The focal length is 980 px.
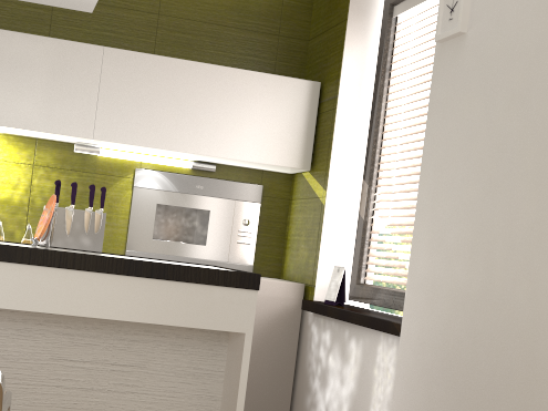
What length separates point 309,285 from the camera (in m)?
4.64

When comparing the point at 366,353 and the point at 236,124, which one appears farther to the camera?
the point at 236,124

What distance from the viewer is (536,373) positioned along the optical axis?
2504 mm

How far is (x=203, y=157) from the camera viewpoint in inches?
188

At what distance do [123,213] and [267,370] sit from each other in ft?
3.50

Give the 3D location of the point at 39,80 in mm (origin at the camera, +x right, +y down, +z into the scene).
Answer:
(-1064, -567, 4433)

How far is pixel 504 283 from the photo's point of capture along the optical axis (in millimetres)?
2719

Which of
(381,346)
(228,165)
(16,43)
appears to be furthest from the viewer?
(228,165)

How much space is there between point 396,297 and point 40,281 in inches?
64.0

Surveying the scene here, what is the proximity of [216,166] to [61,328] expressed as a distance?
195 centimetres

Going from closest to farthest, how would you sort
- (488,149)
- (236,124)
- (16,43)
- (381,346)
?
(488,149) < (381,346) < (16,43) < (236,124)

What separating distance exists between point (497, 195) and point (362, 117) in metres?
1.86

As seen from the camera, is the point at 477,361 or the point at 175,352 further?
the point at 175,352

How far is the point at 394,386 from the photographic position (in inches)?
130

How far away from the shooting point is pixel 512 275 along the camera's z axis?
269cm

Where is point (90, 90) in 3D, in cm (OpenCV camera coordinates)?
(-84, -53, 450)

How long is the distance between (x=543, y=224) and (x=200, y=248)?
261 cm

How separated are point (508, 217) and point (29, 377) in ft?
5.23

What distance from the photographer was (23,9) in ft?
15.6

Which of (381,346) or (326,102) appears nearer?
(381,346)

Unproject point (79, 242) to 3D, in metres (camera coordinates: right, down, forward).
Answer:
(-0.93, 0.17, 4.65)

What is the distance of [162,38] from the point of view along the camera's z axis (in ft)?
16.2

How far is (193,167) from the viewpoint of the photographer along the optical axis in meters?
4.93
